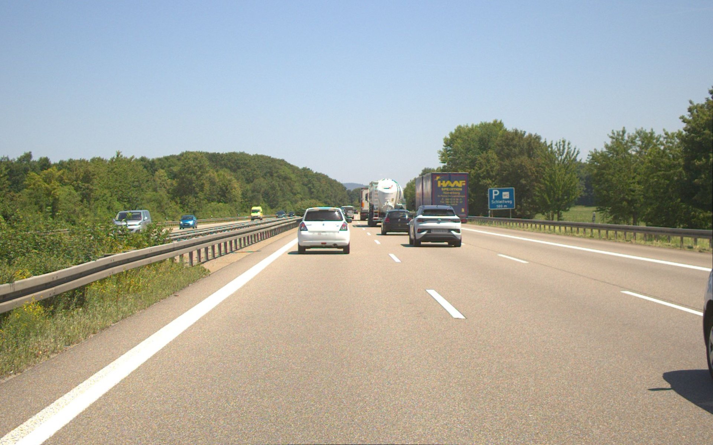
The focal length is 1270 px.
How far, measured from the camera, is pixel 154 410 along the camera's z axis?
9.52 meters

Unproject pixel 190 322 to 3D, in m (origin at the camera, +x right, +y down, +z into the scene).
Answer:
(-2.16, 1.36, 16.76)

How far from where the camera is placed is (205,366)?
39.8 ft

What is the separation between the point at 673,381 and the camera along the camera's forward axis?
37.1 feet

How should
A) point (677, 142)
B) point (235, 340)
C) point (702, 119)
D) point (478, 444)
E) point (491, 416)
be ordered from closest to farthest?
point (478, 444) < point (491, 416) < point (235, 340) < point (702, 119) < point (677, 142)

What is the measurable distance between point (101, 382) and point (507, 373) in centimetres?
363

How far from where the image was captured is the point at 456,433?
8.61 m

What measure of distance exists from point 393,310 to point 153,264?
222 inches

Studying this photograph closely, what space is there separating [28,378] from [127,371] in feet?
2.92

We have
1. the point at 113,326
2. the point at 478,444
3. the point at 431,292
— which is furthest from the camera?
the point at 431,292

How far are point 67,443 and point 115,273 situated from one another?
1069 cm

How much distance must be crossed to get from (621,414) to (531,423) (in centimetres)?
78

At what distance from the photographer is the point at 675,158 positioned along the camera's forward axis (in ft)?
221

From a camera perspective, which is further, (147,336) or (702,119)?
(702,119)

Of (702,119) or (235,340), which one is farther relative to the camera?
(702,119)

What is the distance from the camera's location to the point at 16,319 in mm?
13503

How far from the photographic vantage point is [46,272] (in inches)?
608

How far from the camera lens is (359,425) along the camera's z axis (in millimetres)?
8896

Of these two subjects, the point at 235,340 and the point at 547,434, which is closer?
the point at 547,434

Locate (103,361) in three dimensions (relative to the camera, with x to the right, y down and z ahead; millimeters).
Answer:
(-2460, 1400, 12509)

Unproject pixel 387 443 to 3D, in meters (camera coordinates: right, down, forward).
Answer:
(0.22, 1.47, 8.33)

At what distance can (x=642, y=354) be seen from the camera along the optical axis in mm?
13247

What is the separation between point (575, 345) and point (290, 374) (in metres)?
4.06
